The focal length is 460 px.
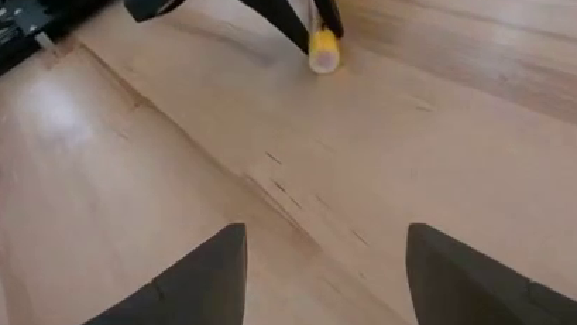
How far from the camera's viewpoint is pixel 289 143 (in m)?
0.254

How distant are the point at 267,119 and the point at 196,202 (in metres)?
0.066

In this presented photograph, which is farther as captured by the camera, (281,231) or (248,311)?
(281,231)

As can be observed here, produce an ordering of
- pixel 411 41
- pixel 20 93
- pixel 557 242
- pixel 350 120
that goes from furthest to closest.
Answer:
pixel 20 93 > pixel 411 41 > pixel 350 120 > pixel 557 242

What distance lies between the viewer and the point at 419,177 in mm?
206

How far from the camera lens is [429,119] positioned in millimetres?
227

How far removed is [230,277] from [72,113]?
346 millimetres

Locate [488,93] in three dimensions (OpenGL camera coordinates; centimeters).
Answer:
(9.8, 3.3, -22.4)

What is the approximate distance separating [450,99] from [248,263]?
5.03 inches

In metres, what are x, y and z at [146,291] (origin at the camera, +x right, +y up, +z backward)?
(-0.022, -0.020, -0.070)

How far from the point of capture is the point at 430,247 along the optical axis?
9.1 centimetres

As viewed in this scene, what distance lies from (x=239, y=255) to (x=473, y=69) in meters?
0.194

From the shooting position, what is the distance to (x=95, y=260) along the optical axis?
9.77 inches

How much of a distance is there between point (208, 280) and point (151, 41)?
1.260 feet

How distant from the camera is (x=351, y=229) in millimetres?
200

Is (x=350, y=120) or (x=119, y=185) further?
(x=119, y=185)

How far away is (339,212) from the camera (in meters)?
0.209

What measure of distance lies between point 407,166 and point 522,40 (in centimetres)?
9.8

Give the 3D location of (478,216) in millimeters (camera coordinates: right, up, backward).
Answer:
(76, -22, -182)

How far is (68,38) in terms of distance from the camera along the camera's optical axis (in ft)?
1.675

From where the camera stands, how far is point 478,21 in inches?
10.36

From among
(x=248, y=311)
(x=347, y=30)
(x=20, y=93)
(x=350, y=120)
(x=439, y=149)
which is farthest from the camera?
(x=20, y=93)
